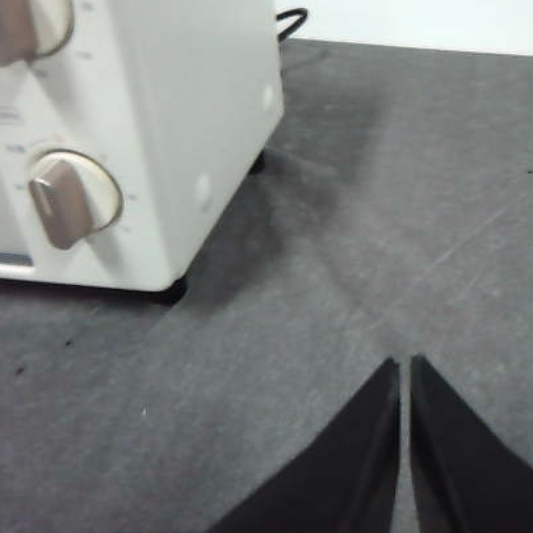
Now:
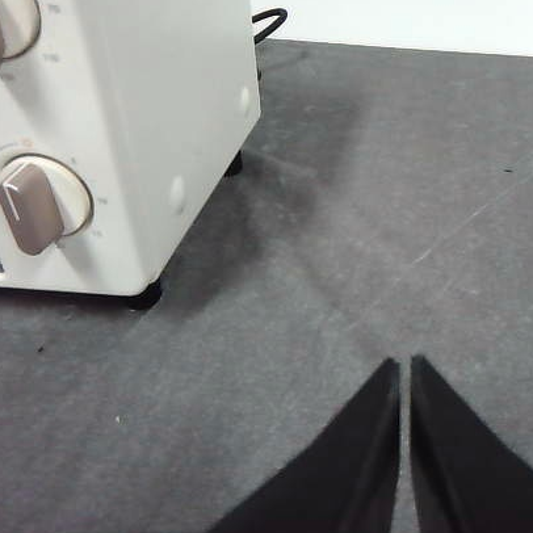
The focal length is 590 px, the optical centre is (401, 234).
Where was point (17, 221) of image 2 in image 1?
[49, 216]
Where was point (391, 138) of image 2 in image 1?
[412, 138]
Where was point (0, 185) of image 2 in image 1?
[32, 181]
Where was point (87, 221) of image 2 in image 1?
[116, 217]
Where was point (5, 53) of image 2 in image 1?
[39, 50]
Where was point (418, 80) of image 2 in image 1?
[438, 80]
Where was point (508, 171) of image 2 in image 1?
[530, 172]
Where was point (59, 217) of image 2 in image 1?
[89, 212]
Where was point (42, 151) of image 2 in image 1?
[73, 147]
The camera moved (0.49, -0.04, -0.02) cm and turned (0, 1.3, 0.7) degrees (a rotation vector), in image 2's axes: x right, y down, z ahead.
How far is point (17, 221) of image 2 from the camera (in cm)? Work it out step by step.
Same point in image 1: (49, 216)
Lens distortion: small
Without the rotation = (49, 216) rotated by (0, -1.3, -0.7) degrees = (30, 220)
Shift in x = 30 − 17 = 13 px
Pixels from centre = 30 − 401 = -371 px
Depth = (focal length × move right − pixels from centre × move ahead) ÷ shift = (590 × 0.49 − (-371) × (-0.02)) ÷ 13 = (289.1 − 7.42) ÷ 13 = 281.68 ÷ 13 = 21.7 cm
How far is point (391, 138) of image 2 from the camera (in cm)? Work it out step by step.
Same point in image 1: (412, 138)
Lens distortion: small
Without the rotation = (412, 138) rotated by (0, -1.3, -0.7) degrees = (397, 138)
Shift in x = 397 − 391 = 6 px, too small to triangulate
Depth ≈ 47.5 cm
